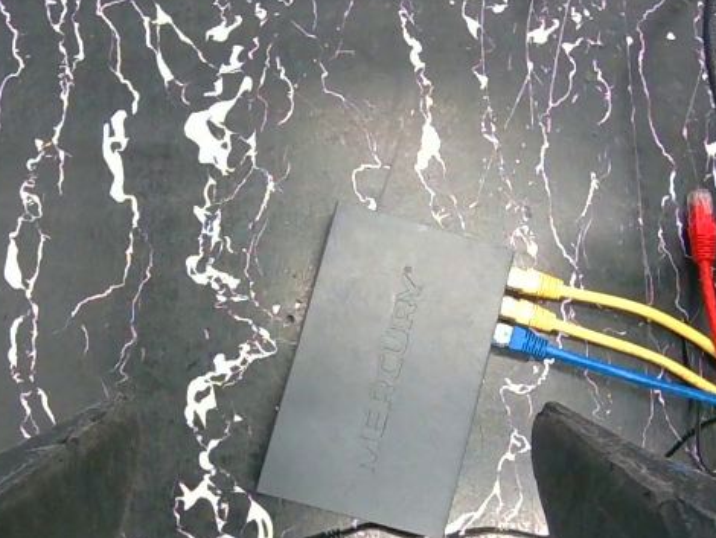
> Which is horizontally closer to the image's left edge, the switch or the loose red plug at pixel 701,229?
the switch
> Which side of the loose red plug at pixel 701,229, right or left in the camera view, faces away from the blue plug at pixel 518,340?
right
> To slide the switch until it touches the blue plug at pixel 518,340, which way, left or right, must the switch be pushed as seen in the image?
right
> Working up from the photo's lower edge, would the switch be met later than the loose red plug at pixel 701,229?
no
